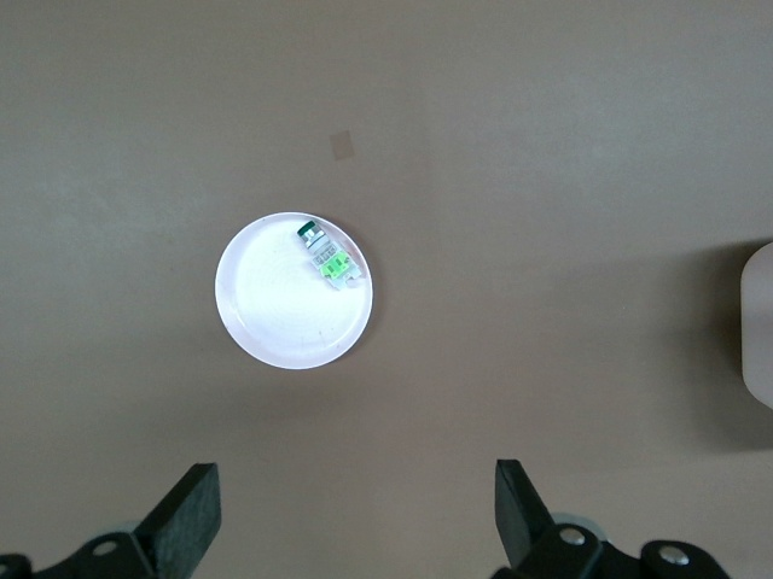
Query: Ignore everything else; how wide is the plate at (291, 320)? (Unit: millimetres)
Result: ~185 mm
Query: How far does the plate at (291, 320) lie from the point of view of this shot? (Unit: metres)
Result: ~0.566 m
